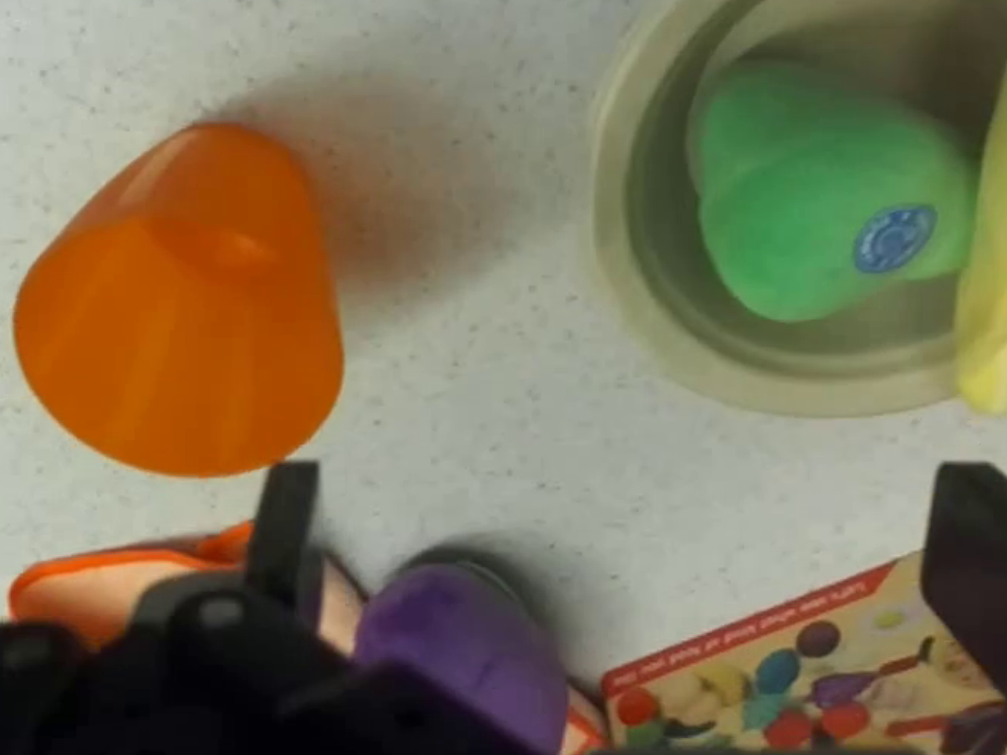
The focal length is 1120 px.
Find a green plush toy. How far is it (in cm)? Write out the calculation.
Location: (832, 170)
Endpoints: (817, 71), (854, 304)
Span in the image = sqrt((854 - 817)^2 + (304 - 71)^2) = 236 px
Physical span: about 5.7 cm
Distance from the camera = focal length * physical span / span in the image = 1120 * 5.7 / 236 = 27.1 cm
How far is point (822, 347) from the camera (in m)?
0.32
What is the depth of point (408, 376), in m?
0.36
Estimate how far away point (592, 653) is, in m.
0.45
